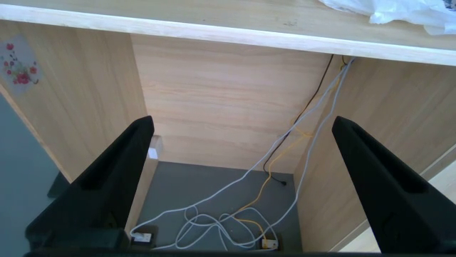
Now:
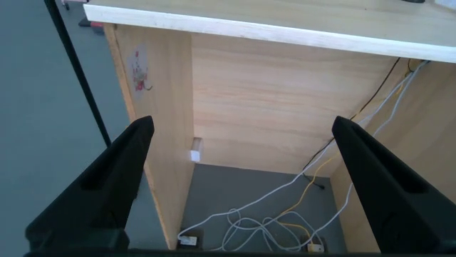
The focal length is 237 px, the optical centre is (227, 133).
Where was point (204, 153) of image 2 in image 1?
[163, 151]
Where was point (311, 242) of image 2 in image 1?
[264, 237]
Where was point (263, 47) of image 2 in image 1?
[200, 43]
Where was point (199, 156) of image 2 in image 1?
[156, 154]
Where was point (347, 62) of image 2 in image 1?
[285, 56]
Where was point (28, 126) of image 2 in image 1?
out of view
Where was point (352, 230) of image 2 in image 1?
[305, 225]
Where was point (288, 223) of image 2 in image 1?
[244, 219]
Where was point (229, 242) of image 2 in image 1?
[182, 238]
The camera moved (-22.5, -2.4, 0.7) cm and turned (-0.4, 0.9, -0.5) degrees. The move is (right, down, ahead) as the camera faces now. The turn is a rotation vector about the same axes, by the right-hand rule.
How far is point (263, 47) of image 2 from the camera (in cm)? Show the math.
In image 1: (200, 43)
Lens distortion: small
Corrected for the turn = (200, 43) rotated by (0.4, -0.9, 0.5) degrees = (197, 41)
Shift in x = 197 − 263 = -66 px
Pixels from centre = 197 − 227 = -30 px
Depth = (focal length × move right − pixels from centre × move ahead) / shift = (237 × (-22.5) − (-30) × 0.7) / (-66) = (-5332.5 − (-21)) / (-66) = -5311.5 / (-66) = 80.5 cm
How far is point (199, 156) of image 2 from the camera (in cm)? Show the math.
In image 1: (156, 154)
Lens distortion: small
Corrected for the turn = (156, 154) rotated by (0.4, -0.9, 0.5) degrees = (152, 152)
Shift in x = 152 − 199 = -47 px
Pixels from centre = 152 − 227 = -75 px
Depth = (focal length × move right − pixels from centre × move ahead) / shift = (237 × (-22.5) − (-75) × 0.7) / (-47) = (-5332.5 − (-52.5)) / (-47) = -5280 / (-47) = 112.3 cm
